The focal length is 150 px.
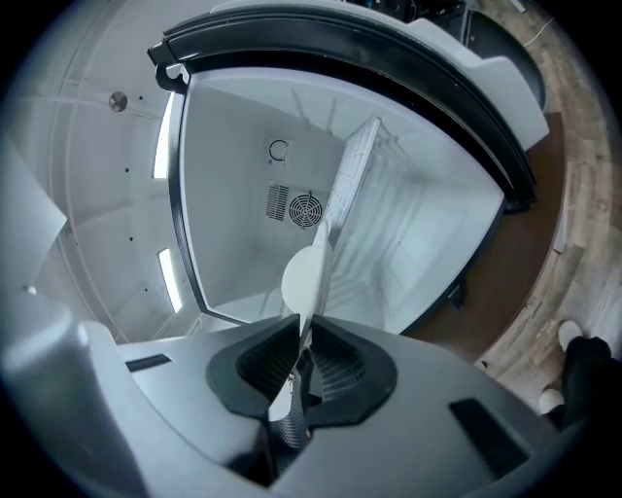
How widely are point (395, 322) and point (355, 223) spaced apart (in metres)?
0.25

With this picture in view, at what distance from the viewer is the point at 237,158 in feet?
0.69

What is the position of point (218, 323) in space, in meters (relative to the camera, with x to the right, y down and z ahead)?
(-2.338, 1.968, 3.131)

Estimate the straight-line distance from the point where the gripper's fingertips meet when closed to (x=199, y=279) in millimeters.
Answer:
202

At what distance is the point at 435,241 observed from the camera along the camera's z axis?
22.8cm

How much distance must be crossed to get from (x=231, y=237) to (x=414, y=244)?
0.39 meters

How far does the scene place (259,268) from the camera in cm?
37.9

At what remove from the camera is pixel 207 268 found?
22.0 cm

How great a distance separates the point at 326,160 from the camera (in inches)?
11.31

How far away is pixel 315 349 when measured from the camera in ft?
0.32

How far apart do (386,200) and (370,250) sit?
142 millimetres

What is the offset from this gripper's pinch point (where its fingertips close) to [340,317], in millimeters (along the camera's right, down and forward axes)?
(78, 114, 213)

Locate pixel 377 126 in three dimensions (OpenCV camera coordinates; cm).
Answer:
(6.7, -11.9, 11.6)

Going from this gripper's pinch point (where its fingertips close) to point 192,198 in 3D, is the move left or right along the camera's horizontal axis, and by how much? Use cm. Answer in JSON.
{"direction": "left", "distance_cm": 13.9}

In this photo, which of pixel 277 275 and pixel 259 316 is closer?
pixel 259 316

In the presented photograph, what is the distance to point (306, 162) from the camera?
29.2 cm

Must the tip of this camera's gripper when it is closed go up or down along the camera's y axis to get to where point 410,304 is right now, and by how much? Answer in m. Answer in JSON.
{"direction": "down", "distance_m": 0.066}

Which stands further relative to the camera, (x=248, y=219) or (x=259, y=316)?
(x=248, y=219)

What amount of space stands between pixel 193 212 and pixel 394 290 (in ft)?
1.35

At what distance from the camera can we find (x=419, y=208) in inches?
11.21

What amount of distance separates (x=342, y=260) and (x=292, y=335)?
1.125 feet

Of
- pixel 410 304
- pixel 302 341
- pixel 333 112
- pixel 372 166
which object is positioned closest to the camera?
pixel 302 341

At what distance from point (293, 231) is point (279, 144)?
210 mm

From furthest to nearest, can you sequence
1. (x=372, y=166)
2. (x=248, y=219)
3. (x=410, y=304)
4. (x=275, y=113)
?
1. (x=248, y=219)
2. (x=372, y=166)
3. (x=410, y=304)
4. (x=275, y=113)

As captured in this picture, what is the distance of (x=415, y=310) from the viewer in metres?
0.24

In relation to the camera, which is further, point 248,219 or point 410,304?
point 248,219

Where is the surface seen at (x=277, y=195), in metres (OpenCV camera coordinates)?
(-0.077, -0.121, 0.332)
